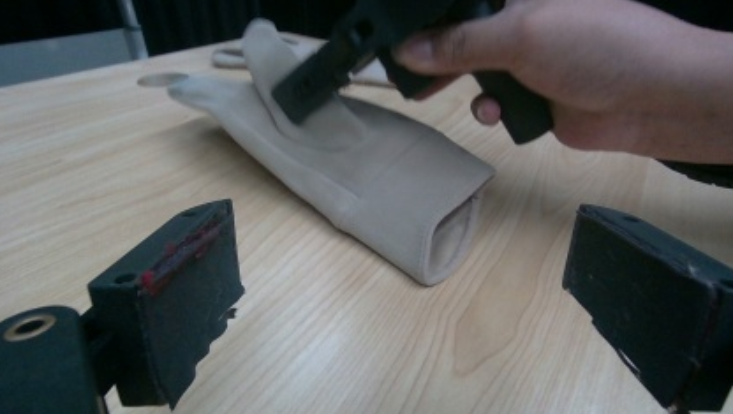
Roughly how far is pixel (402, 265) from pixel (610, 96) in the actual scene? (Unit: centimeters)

12.0cm.

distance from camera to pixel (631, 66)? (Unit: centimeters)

15.8cm.

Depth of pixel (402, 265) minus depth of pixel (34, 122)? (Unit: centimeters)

-12.0cm.

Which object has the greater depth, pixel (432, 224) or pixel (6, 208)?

Pixel (6, 208).

